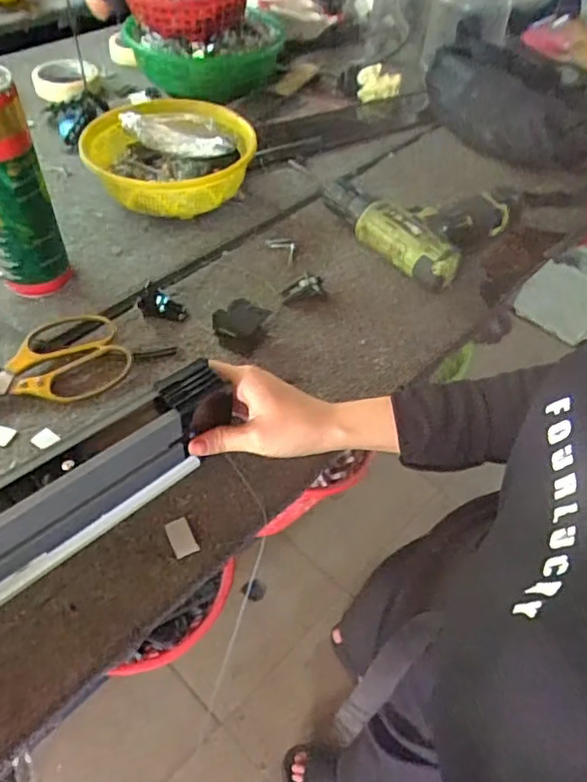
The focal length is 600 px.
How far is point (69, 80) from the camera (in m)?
0.881
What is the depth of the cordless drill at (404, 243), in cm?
68.1
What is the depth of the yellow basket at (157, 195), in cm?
70.7
